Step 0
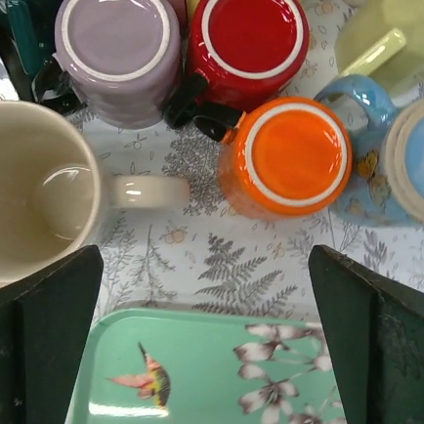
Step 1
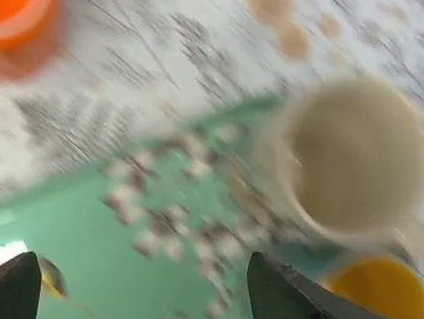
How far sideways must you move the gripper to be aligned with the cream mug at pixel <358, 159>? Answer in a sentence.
The left/right gap between the gripper fingers and the cream mug at pixel <358, 159> measures 137 millimetres right.

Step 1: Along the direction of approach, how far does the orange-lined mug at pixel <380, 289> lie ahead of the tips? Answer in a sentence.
The orange-lined mug at pixel <380, 289> lies ahead of the gripper tips, along the gripper axis, by 87 millimetres.

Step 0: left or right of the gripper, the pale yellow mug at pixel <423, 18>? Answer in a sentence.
With the gripper as reference, the pale yellow mug at pixel <423, 18> sits to the right.

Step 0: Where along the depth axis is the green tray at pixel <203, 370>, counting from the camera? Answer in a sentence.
In camera coordinates, the green tray at pixel <203, 370> has a depth of 324 millimetres.

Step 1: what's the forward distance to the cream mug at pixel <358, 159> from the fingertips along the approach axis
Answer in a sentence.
Counting only the direction the gripper points, the cream mug at pixel <358, 159> is ahead of the jaw tips by 137 millimetres.

